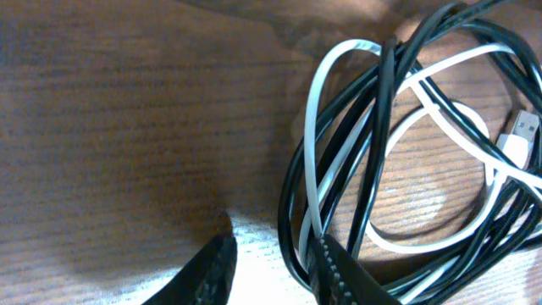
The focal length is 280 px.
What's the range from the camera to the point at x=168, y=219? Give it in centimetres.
8.9 cm
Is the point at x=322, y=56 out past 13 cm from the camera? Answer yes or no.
no
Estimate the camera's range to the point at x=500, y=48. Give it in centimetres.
11.3 cm
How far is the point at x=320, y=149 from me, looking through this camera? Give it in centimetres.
9.9 cm
